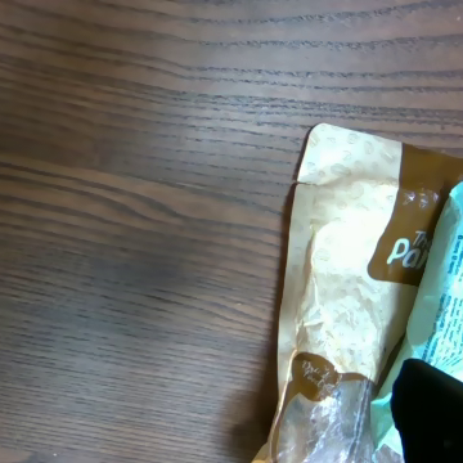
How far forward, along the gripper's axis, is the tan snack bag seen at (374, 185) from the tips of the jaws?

That'd be 0.107 meters.

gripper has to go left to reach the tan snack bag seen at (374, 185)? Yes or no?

no

